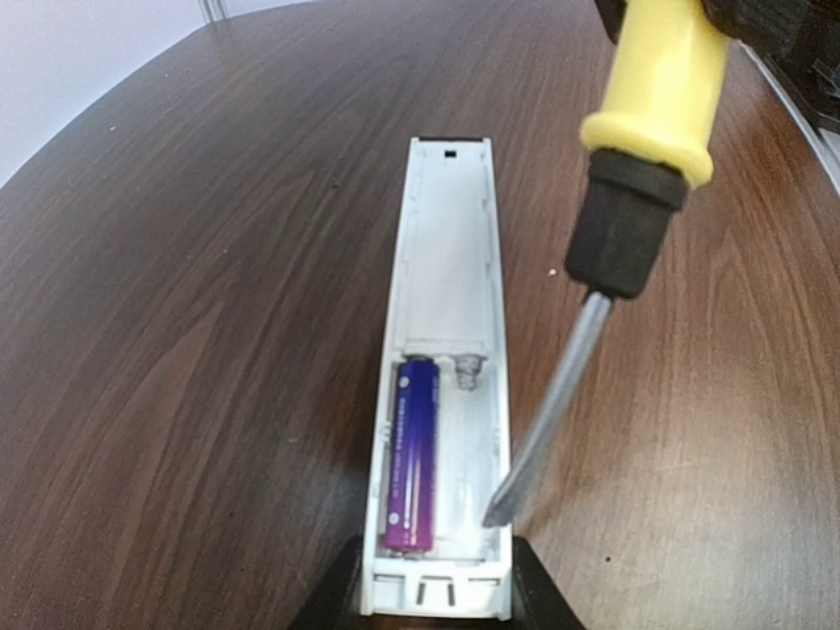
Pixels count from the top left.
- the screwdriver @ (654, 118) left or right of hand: right
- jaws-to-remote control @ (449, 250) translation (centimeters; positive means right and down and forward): [0, -6, 6]
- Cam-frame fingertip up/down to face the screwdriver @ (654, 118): up
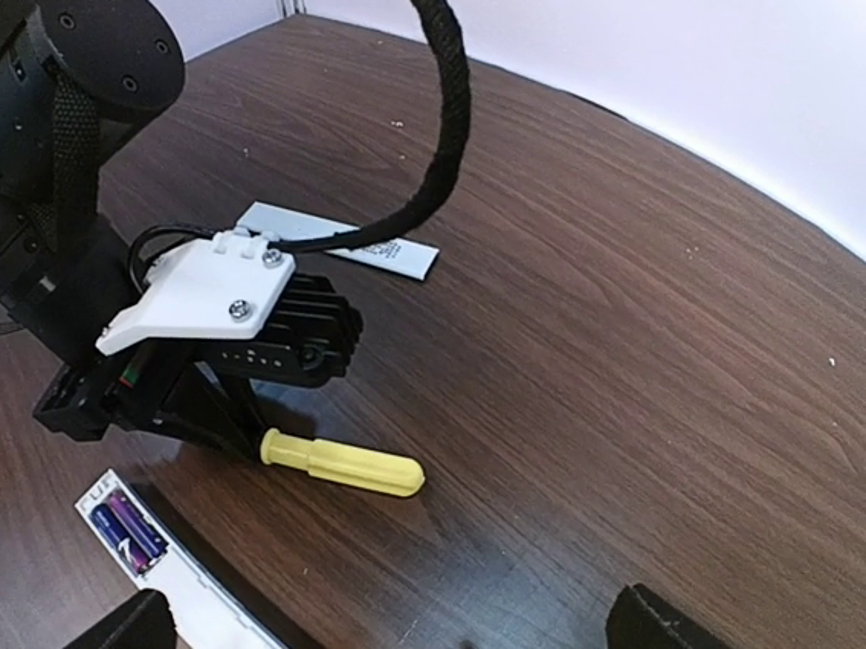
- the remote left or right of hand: left
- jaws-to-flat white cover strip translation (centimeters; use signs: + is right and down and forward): [1, -1, 27]
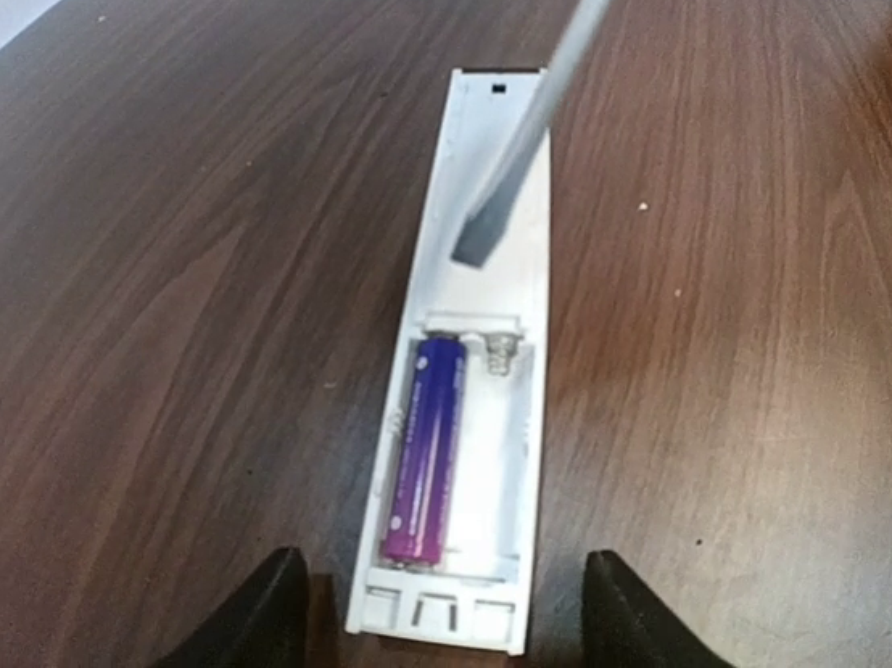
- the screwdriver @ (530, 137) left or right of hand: right
